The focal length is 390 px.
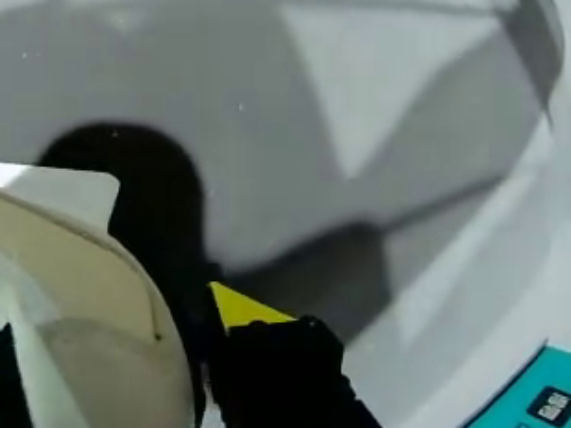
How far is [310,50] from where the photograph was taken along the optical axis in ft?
0.552

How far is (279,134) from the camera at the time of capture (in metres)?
0.166

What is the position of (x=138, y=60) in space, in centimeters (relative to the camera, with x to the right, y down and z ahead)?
(-5.4, -5.8, 13.1)

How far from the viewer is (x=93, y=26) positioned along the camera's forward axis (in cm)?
12.0

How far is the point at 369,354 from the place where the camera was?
0.221 meters

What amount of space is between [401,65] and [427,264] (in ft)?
0.383

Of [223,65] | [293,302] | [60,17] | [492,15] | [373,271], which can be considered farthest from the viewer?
[492,15]

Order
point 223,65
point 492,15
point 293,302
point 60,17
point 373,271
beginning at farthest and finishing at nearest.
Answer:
1. point 492,15
2. point 373,271
3. point 293,302
4. point 223,65
5. point 60,17

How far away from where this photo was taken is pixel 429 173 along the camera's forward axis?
0.220 m

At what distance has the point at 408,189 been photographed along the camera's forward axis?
0.213 metres

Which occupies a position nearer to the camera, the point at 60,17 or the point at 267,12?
the point at 60,17

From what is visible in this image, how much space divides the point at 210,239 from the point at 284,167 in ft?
0.146

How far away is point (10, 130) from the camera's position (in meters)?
0.112

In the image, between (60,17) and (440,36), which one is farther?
(440,36)

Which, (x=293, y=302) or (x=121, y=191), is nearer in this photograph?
(x=121, y=191)

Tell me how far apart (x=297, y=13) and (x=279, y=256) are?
11.0cm

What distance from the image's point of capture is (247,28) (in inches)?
5.97

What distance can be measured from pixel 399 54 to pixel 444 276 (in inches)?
5.56

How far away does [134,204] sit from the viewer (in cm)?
14.0

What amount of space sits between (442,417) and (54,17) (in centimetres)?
38.6

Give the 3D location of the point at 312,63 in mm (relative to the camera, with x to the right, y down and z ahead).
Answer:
(14, -67, 170)

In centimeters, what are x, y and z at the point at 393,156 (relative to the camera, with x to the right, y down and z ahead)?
(5.9, -2.8, 20.3)

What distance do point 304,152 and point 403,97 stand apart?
0.236ft
